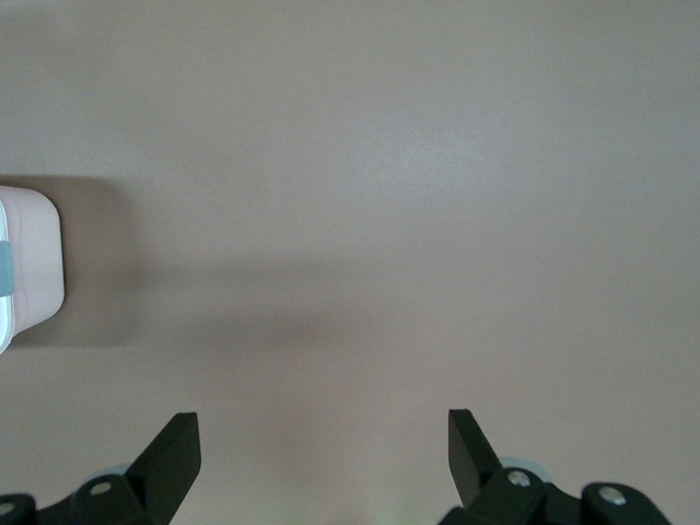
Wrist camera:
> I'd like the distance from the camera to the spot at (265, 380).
656 millimetres from the camera.
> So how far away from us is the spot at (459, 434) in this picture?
Its depth is about 133 millimetres.
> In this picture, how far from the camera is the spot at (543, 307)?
Depth: 629 millimetres.
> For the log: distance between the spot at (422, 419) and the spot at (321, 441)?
Close to 164 millimetres.
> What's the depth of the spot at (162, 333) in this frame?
About 648 millimetres from the camera.
